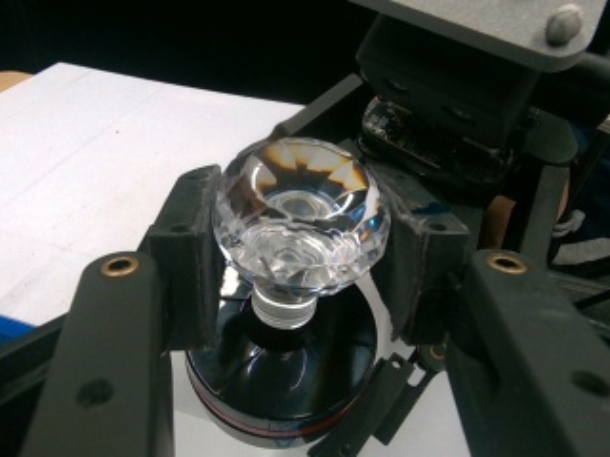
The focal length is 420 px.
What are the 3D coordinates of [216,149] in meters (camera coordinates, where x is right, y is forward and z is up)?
(-0.082, 0.374, 0.073)

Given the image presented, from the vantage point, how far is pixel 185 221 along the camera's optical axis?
7.6 centimetres

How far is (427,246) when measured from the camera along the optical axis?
0.075 metres

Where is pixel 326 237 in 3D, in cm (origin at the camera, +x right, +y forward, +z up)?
(0.4, 7.6, -0.2)

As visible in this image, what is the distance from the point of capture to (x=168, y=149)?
1.203ft

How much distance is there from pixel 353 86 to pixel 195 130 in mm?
284

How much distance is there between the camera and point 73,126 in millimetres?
383

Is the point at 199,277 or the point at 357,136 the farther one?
the point at 357,136

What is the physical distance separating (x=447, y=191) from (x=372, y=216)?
6.2cm

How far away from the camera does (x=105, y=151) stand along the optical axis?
35.5 cm

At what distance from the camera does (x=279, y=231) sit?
7.5cm

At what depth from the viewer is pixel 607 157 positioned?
216 mm

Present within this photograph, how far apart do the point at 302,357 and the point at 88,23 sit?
3.704 ft

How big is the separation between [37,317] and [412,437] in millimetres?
207

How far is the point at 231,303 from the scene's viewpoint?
110 millimetres

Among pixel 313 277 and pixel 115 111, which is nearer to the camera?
pixel 313 277

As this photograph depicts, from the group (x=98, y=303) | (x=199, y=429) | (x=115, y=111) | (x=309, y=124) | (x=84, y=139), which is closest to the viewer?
(x=98, y=303)

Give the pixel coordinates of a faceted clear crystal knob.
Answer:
[300, 223]
